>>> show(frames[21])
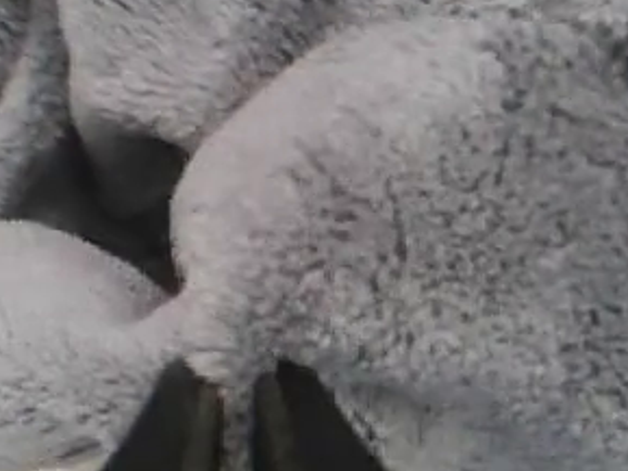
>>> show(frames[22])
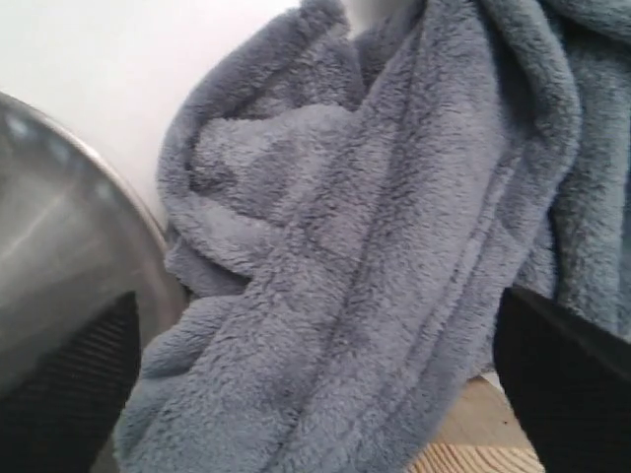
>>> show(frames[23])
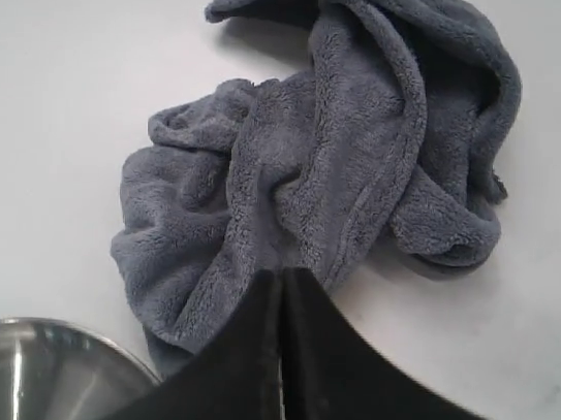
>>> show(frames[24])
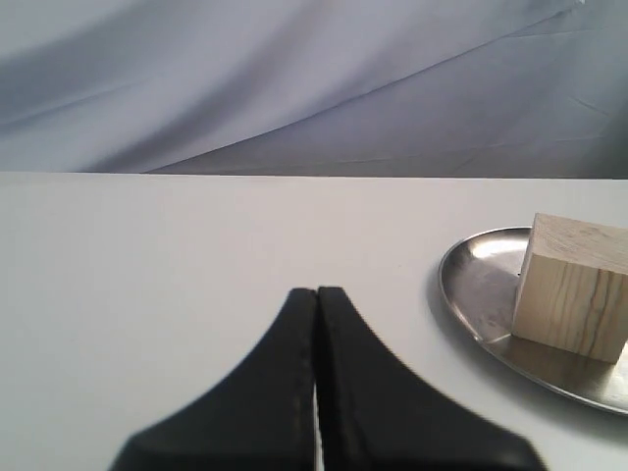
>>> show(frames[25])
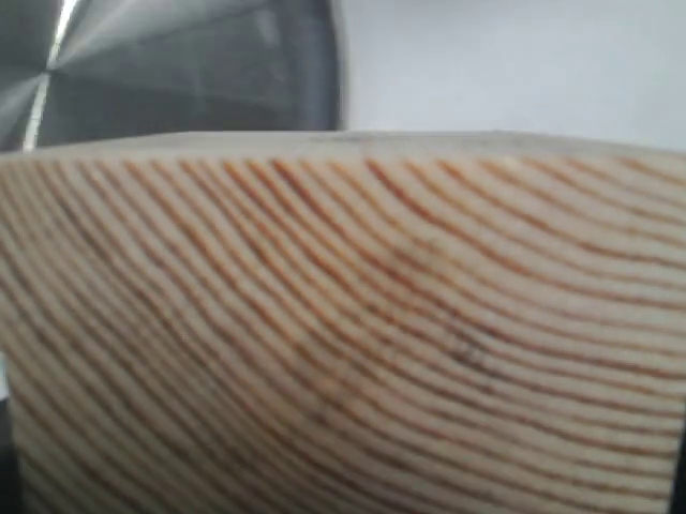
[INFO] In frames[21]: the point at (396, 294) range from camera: 12.8 centimetres
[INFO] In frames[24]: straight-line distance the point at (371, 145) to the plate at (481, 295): 64.0 centimetres
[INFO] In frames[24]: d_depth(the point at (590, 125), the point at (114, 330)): 64.4 centimetres
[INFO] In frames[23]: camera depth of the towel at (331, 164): 27.2 centimetres
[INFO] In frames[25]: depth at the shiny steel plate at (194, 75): 22.4 centimetres
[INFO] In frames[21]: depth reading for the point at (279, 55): 16.4 centimetres
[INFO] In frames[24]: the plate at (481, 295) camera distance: 44.6 centimetres
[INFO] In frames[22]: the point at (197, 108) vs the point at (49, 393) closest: the point at (49, 393)
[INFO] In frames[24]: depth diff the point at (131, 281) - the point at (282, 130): -56.2 centimetres
